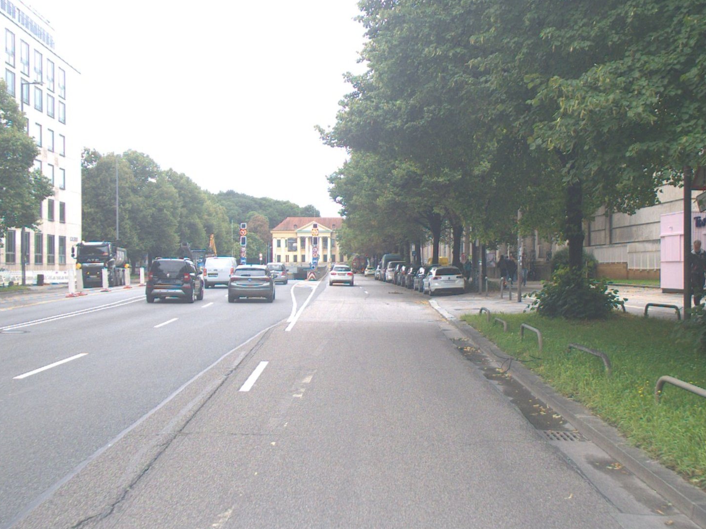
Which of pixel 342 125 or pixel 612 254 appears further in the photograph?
pixel 612 254

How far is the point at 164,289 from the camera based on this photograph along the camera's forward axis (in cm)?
2937

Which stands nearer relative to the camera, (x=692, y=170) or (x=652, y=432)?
(x=652, y=432)

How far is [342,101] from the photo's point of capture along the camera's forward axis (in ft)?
58.9

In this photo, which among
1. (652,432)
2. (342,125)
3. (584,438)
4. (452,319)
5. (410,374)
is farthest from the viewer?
(452,319)

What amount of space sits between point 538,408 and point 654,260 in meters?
40.4

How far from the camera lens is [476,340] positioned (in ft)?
53.4

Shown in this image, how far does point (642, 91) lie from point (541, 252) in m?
54.5

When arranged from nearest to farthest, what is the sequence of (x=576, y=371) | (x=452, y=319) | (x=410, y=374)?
(x=576, y=371) → (x=410, y=374) → (x=452, y=319)

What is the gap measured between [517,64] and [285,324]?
11656 millimetres

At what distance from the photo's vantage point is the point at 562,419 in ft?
27.0

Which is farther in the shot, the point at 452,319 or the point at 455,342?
the point at 452,319

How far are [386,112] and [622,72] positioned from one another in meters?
8.89

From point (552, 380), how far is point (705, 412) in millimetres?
3666

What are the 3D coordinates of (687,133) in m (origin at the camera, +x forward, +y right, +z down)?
(8.27, 3.51, -1.32)

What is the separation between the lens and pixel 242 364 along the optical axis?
12251 millimetres

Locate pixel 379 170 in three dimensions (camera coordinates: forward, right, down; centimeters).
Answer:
(4044, 138, -456)

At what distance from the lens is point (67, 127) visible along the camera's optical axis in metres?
76.4

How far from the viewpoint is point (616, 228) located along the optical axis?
191 ft

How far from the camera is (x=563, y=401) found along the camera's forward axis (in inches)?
339

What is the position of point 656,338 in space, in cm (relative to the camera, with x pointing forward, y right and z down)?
(1408, 542, 126)

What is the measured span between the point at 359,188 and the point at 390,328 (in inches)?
884

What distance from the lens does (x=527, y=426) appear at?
781cm
